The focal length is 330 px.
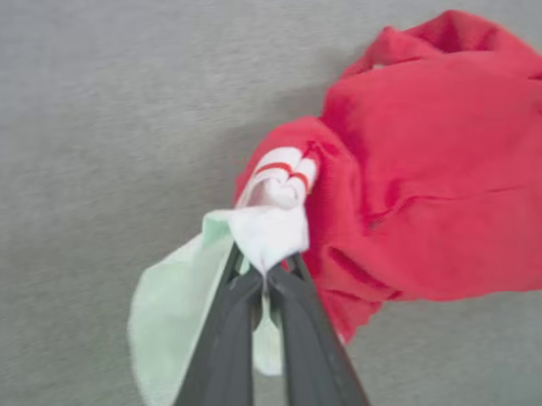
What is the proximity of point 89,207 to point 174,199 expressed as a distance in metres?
0.052

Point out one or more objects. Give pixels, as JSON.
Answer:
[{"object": "garment", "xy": [470, 168]}]

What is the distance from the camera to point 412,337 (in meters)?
0.231

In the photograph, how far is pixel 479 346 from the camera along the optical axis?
240 millimetres

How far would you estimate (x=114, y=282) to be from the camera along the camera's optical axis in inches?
7.93

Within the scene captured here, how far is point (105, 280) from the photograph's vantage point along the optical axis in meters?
0.201

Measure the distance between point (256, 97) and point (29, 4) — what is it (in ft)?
0.620

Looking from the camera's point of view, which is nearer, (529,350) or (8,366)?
(8,366)

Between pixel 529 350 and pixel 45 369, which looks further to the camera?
pixel 529 350

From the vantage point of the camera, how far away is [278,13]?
0.868 feet

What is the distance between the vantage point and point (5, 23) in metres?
0.229

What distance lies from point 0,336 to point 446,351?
277mm

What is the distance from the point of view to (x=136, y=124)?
224 mm

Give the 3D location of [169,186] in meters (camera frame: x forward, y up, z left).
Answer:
(0.219, 0.011, 0.067)

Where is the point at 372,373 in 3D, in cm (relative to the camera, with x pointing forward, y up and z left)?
(22.3, -11.0, -6.5)

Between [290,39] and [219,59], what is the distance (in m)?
0.061

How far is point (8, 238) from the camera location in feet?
0.648
